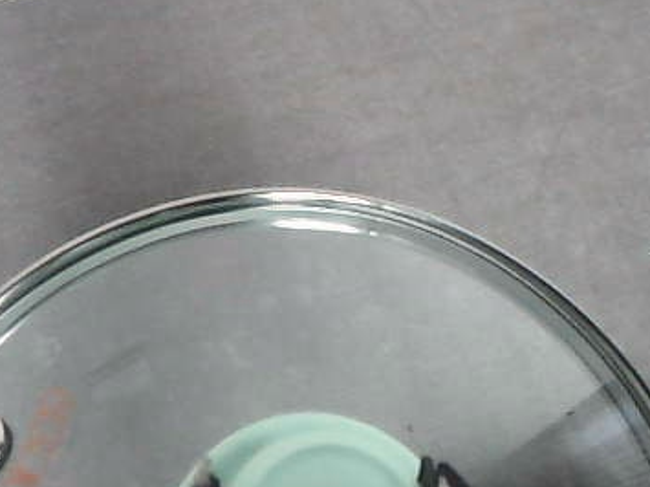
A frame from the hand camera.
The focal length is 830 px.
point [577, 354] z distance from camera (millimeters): 179
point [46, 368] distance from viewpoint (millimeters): 167
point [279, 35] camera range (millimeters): 463
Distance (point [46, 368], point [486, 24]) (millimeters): 376
